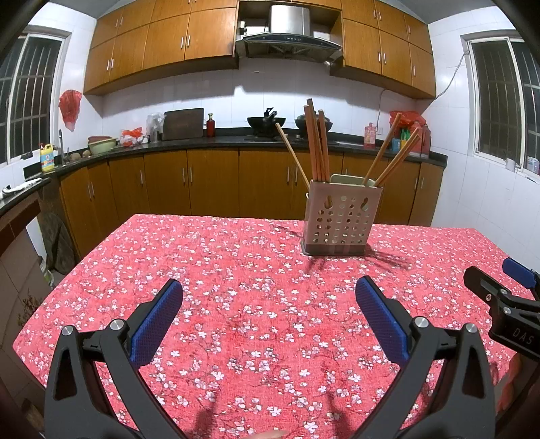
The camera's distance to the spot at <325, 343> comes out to 21.0 centimeters.
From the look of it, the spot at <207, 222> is 49.2 centimeters from the camera.
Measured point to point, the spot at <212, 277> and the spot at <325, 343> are 19.7 centimeters apart.
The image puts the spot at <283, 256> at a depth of 38.3 centimeters.
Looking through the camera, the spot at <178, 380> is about 15.1 centimeters away.
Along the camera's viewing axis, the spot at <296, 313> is 25.7 centimeters out.
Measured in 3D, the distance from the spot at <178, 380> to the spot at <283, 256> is 27.9 centimeters.
